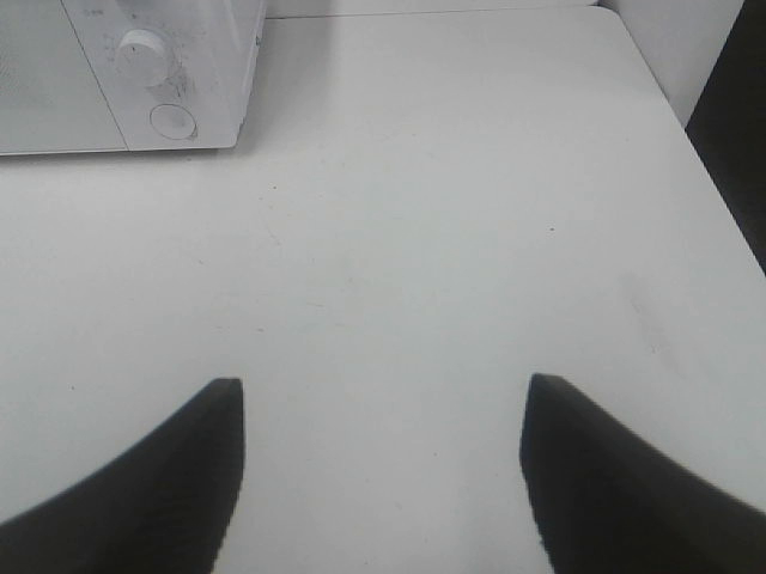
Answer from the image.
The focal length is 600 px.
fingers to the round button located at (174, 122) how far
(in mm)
440 millimetres
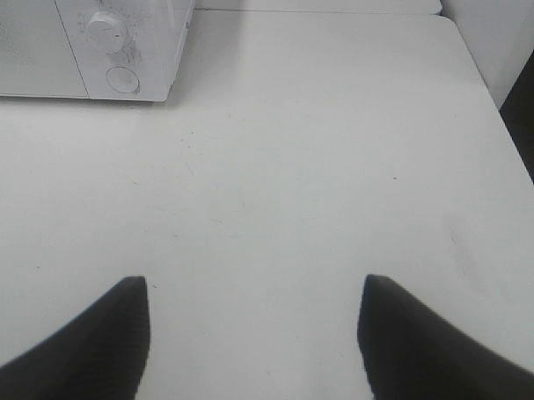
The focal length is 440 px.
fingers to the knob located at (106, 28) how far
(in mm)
394 millimetres
